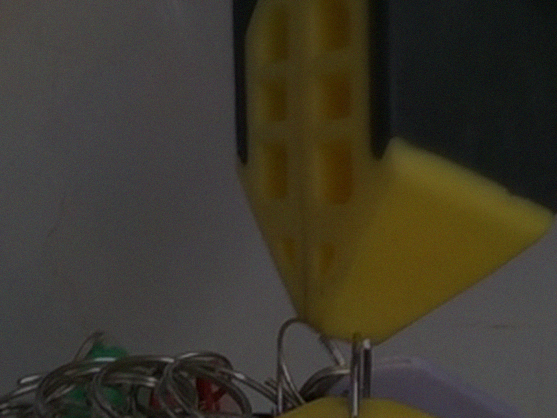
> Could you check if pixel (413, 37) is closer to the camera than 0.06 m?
no
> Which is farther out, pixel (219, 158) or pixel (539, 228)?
pixel (219, 158)
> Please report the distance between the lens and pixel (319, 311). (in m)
0.12 m
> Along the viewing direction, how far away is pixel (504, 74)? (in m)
0.11 m
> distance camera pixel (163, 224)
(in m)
0.58 m
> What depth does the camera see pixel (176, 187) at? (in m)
0.60 m
